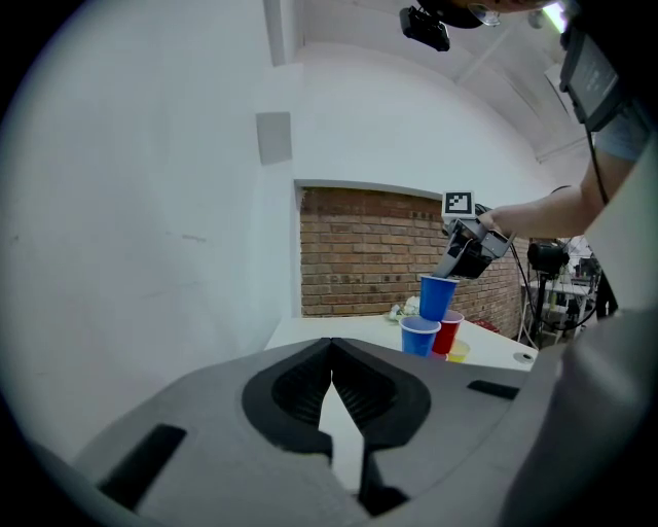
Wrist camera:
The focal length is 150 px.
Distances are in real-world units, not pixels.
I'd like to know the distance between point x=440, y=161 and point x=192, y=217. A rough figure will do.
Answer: My estimate is 1.25 m.
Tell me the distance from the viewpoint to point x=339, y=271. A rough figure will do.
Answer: Depth: 0.88 m.
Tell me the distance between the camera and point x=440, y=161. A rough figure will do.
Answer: Looks like 0.76 m.
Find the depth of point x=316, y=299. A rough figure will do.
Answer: Depth: 0.87 m.
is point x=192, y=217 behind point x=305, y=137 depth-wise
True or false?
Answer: false
